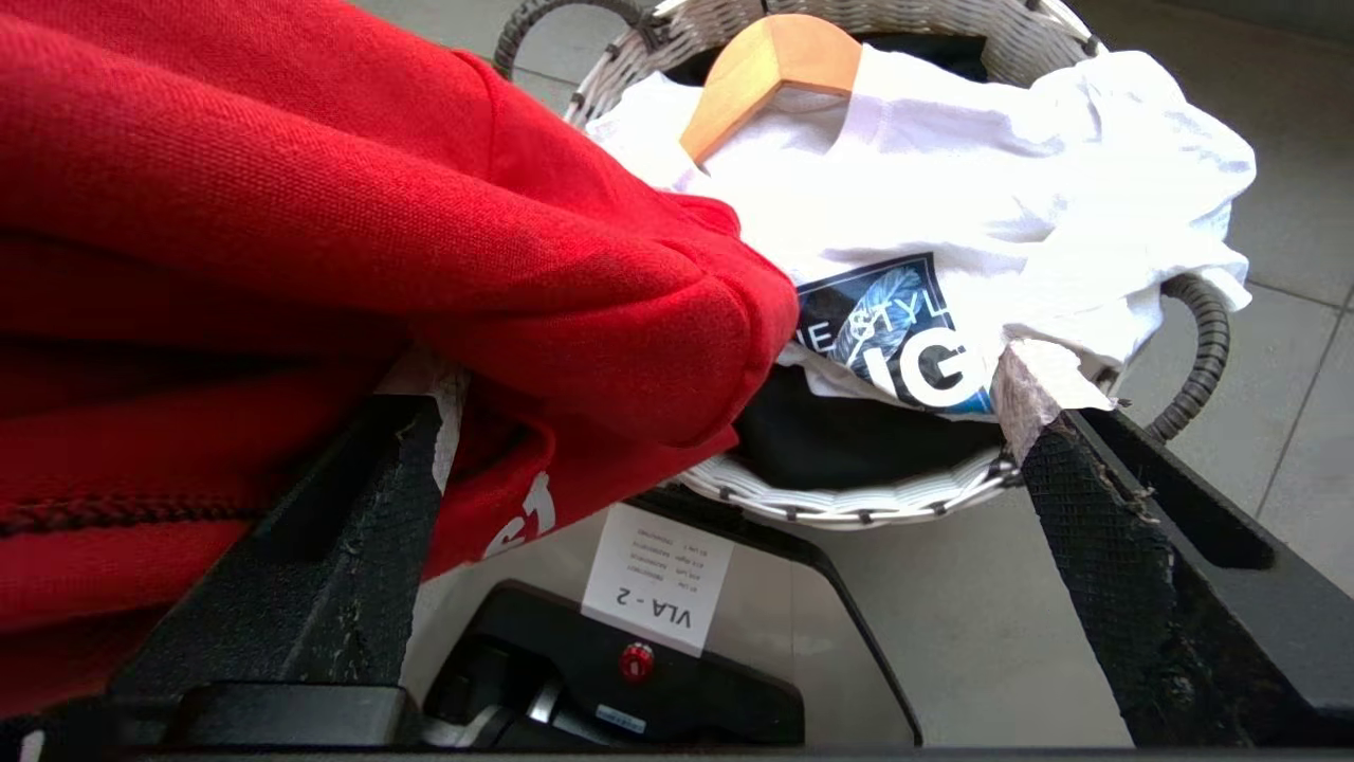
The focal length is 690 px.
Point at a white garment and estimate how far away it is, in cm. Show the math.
Location: (975, 215)
Edges: (915, 407), (922, 62)
Apparent size = √((922 - 915)² + (407 - 62)²) = 345 px
Physical size ≈ 20.7 cm
Depth = focal length × physical size / apparent size = 690 × 20.7 / 345 = 41.4 cm
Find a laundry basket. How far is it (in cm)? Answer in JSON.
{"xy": [1037, 33], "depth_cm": 41.1}
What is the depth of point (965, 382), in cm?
40.1
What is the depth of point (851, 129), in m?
0.43
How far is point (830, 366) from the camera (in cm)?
42.8
